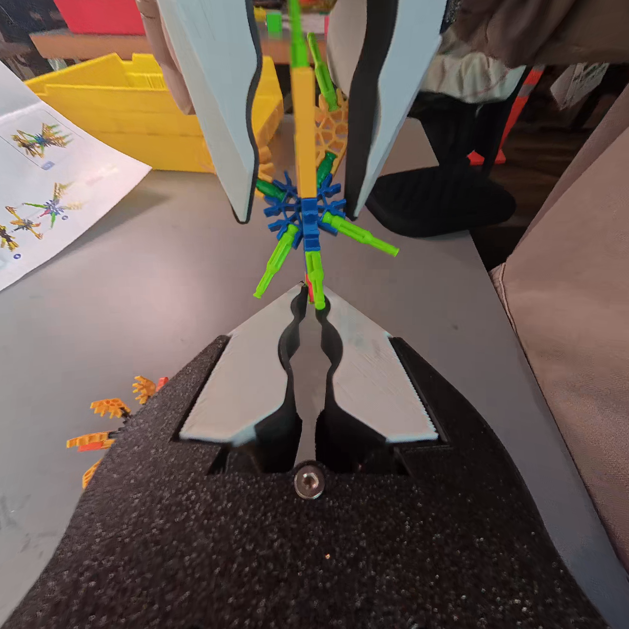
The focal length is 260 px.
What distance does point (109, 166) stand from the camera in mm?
335

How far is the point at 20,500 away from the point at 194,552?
19.7 cm

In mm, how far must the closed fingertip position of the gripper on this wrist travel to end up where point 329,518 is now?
117

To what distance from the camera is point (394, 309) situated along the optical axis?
0.240m

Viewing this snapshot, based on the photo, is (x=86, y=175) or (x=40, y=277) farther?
(x=86, y=175)

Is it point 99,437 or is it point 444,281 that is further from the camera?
point 444,281

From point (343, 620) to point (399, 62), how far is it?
0.449 feet

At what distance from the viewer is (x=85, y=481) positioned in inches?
5.22

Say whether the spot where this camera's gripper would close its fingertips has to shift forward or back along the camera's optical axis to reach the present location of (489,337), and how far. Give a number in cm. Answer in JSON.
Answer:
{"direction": "forward", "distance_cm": 6.8}

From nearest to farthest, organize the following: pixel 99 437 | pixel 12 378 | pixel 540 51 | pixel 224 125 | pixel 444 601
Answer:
pixel 444 601 → pixel 224 125 → pixel 99 437 → pixel 12 378 → pixel 540 51

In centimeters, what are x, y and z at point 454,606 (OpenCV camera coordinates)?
(2.0, 4.2, 3.8)

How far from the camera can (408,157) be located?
43.9cm

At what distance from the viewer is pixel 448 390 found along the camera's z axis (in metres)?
0.077

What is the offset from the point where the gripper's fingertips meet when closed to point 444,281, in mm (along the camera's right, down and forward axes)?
(129, -18, 110)

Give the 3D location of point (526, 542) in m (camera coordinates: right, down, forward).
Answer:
(0.038, 0.041, 0.047)

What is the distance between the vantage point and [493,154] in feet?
3.068

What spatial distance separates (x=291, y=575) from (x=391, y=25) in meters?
0.138

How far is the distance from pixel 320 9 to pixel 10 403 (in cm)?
31.6

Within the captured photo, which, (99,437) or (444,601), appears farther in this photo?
(99,437)

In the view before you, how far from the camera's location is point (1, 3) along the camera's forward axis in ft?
6.445

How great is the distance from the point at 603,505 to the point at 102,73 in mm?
770

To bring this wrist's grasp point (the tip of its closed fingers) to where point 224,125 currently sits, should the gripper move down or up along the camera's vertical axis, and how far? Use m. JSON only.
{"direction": "up", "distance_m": 0.044}

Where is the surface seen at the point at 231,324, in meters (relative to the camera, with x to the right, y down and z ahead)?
(-0.072, 0.009, 0.231)

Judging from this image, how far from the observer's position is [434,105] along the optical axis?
780 mm

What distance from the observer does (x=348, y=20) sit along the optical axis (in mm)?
101

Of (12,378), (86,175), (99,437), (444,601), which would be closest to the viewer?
(444,601)

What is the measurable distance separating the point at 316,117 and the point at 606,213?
20.9 centimetres
